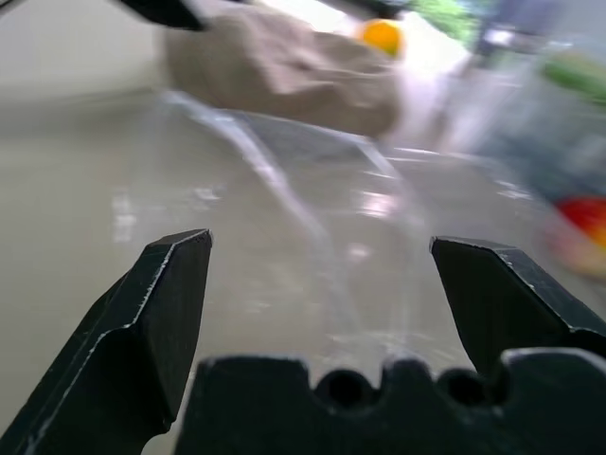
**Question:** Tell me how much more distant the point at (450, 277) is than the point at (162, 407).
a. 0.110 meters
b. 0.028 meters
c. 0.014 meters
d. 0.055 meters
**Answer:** b

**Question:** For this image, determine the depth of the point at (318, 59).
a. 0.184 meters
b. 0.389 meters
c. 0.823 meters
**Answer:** b

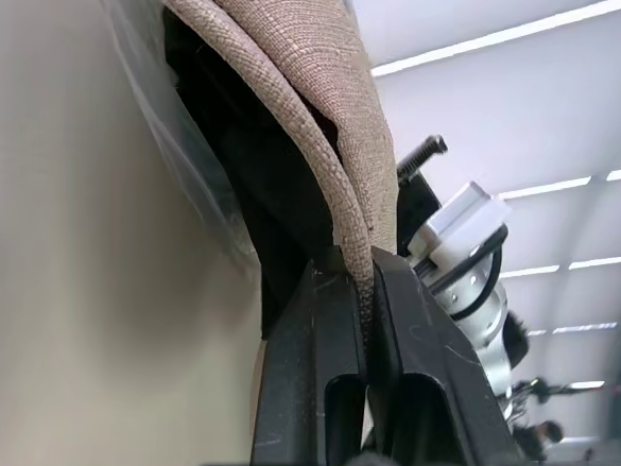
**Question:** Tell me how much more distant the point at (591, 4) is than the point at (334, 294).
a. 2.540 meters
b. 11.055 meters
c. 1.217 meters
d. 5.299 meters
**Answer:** c

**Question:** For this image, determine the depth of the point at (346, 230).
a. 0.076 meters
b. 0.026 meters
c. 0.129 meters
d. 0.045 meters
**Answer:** a

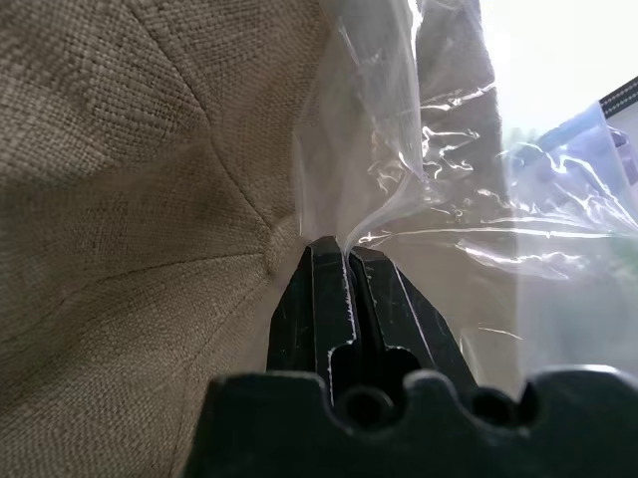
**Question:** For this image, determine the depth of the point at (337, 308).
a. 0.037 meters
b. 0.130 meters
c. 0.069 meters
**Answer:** c

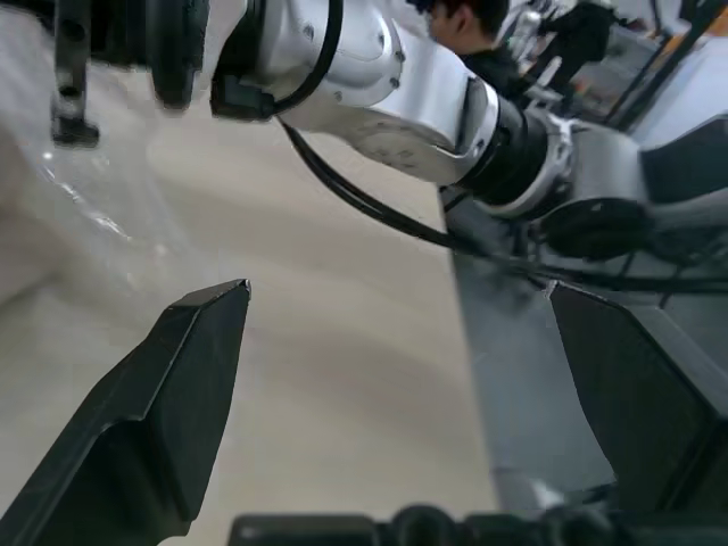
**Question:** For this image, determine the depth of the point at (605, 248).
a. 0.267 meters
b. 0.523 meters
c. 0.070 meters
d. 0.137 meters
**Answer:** a

